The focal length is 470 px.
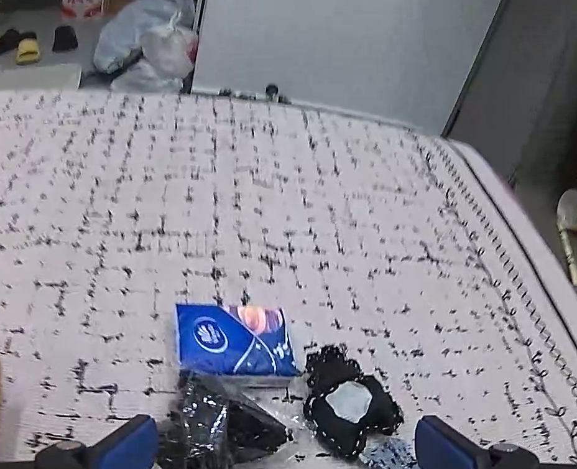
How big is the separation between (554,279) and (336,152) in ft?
0.882

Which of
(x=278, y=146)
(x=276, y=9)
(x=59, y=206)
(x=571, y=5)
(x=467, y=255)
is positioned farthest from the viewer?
(x=276, y=9)

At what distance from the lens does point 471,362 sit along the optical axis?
0.320 metres

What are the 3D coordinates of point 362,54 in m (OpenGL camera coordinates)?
(0.238, 0.600, -1.436)

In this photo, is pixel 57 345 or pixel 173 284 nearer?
pixel 57 345

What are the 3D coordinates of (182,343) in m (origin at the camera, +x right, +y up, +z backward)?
(-0.060, -0.060, -0.253)

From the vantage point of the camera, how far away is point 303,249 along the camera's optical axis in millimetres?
377

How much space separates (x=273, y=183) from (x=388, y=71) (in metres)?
1.214

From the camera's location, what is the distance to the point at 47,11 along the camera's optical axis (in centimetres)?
217.0

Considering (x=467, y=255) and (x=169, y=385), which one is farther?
(x=467, y=255)

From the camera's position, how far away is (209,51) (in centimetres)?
139.6

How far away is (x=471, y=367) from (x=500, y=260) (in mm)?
151

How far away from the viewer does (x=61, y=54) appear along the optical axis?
169.0cm

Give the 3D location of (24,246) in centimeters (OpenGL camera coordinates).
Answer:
(-19.8, -0.2, -31.0)

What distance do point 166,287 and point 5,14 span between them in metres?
2.707

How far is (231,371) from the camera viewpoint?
9.83 inches

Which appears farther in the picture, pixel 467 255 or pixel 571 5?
pixel 571 5

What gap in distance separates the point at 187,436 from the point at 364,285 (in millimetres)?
202

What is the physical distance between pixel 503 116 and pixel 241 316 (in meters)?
1.283

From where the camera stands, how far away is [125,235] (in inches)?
13.45

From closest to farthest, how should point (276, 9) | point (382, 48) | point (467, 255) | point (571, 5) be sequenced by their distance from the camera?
point (467, 255) → point (571, 5) → point (276, 9) → point (382, 48)

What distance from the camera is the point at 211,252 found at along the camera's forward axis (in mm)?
346

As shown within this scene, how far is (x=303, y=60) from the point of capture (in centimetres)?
143.9
